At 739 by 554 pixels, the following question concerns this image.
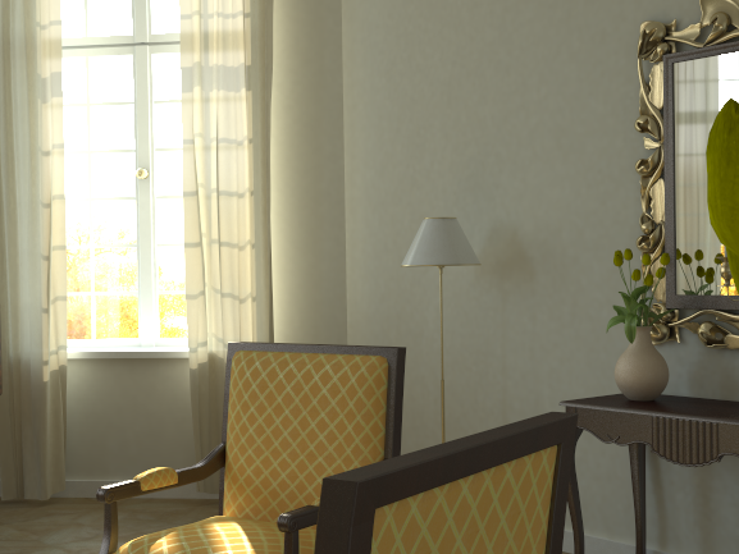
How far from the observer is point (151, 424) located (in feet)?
21.5

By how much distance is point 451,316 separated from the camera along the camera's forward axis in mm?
5810

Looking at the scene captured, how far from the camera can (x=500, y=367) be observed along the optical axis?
18.2 ft

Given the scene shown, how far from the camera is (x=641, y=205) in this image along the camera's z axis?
16.1ft

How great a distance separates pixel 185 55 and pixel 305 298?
153cm

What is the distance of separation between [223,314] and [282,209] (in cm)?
69

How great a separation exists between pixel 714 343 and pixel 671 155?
786 millimetres

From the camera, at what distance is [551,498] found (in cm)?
180

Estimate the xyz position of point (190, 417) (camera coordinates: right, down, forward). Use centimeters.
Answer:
(-104, 82, 654)

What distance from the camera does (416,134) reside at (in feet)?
19.6

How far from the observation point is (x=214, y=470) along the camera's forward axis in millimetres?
3602

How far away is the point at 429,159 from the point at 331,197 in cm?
78

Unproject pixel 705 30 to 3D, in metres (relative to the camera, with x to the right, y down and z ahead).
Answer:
(1.35, -1.00, 4.66)

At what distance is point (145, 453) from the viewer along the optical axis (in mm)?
6562

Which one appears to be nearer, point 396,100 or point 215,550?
point 215,550

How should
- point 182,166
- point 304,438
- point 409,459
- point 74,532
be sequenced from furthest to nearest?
point 182,166
point 74,532
point 304,438
point 409,459

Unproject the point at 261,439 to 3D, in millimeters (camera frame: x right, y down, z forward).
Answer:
(-335, 506, 3518)

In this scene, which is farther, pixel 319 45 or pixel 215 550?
pixel 319 45

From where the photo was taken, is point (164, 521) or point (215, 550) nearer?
point (215, 550)

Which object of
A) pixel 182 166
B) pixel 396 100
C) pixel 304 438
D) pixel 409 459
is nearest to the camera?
pixel 409 459

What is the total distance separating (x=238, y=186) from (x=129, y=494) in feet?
10.5

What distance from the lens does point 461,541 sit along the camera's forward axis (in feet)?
5.05

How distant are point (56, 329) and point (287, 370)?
3302 mm
